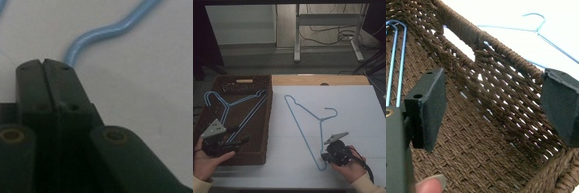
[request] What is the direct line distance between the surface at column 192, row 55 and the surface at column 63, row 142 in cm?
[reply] ~7 centimeters.
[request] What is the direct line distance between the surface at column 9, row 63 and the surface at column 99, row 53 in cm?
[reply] ~4 centimeters.
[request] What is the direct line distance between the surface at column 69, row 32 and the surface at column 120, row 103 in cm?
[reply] ~3 centimeters.
